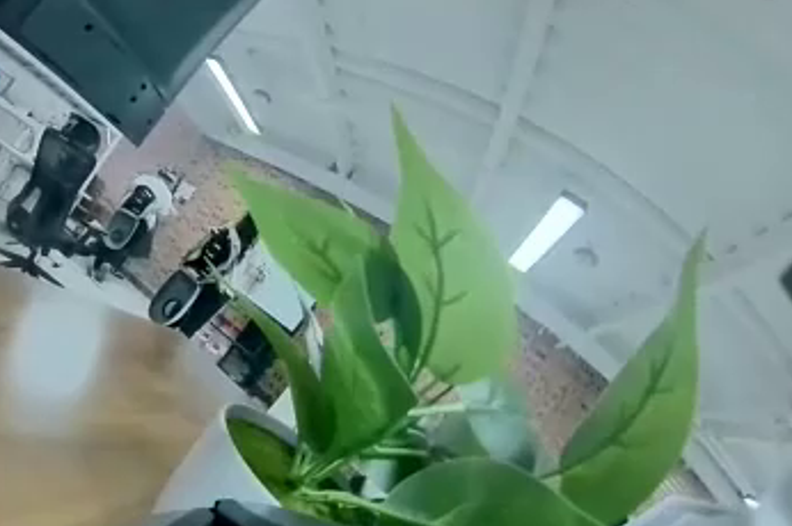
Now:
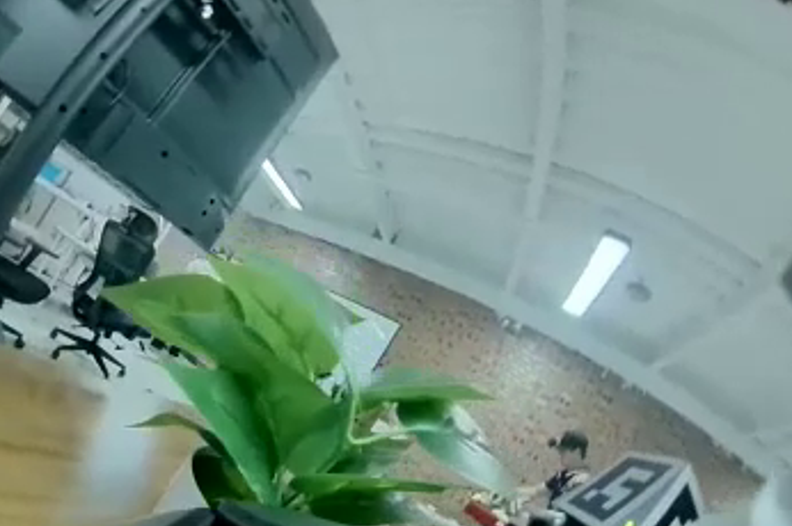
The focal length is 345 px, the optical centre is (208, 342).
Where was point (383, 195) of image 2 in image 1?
[344, 127]
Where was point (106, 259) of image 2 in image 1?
[44, 171]
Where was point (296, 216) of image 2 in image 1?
[253, 141]
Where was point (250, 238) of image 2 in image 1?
[202, 160]
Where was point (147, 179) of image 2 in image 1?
[68, 55]
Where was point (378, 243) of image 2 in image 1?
[334, 177]
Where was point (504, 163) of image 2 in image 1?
[471, 109]
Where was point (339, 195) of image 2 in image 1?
[299, 122]
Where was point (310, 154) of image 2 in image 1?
[272, 75]
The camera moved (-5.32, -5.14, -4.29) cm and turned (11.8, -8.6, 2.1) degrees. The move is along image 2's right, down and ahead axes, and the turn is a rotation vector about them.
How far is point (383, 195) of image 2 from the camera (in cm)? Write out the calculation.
Same point in image 1: (344, 127)
Lens distortion: too large to triangulate
Estimated depth ≈ 315.4 cm
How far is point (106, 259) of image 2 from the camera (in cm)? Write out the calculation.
Same point in image 1: (44, 171)
Lens distortion: too large to triangulate
Estimated depth ≈ 222.2 cm
